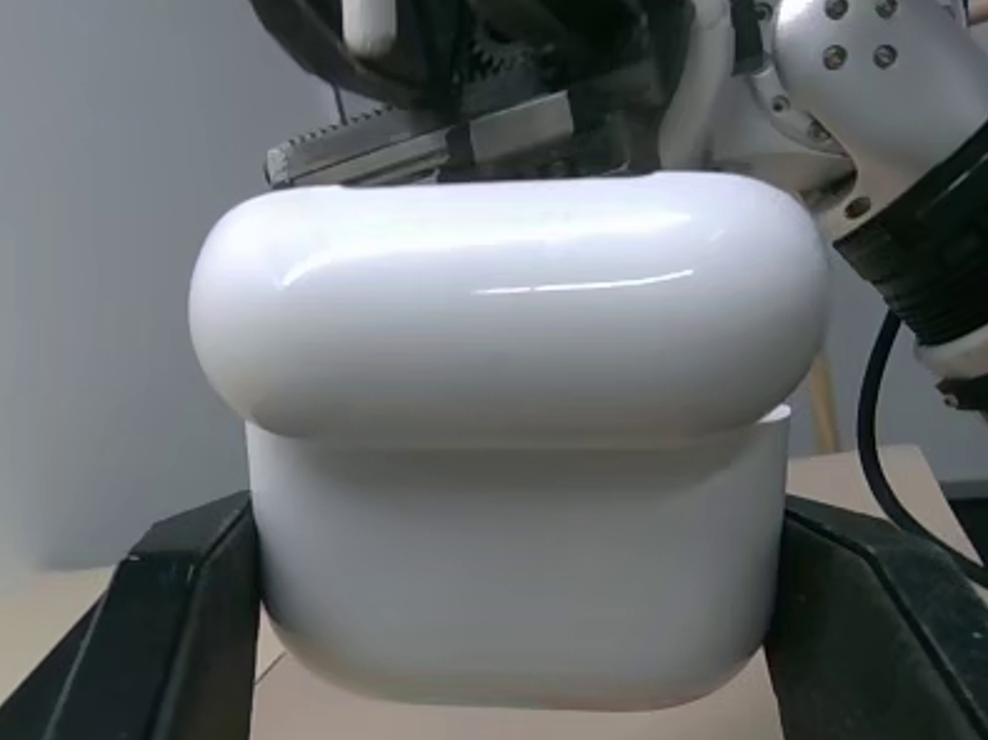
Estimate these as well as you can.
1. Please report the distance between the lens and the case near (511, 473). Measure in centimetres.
8.5 cm, roughly.
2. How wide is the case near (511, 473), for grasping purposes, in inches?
1.9 in wide.
